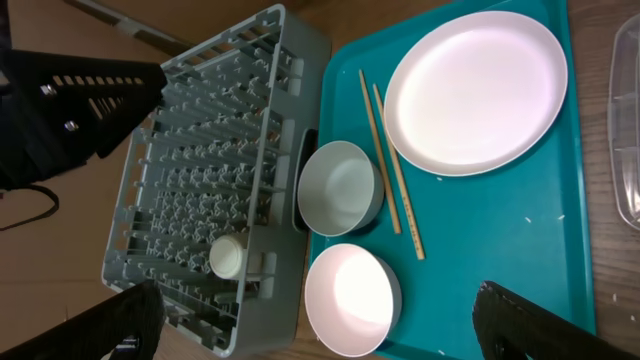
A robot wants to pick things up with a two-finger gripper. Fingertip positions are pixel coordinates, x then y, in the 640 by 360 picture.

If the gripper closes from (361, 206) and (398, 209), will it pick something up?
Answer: Yes

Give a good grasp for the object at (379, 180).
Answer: [[368, 196], [397, 205]]

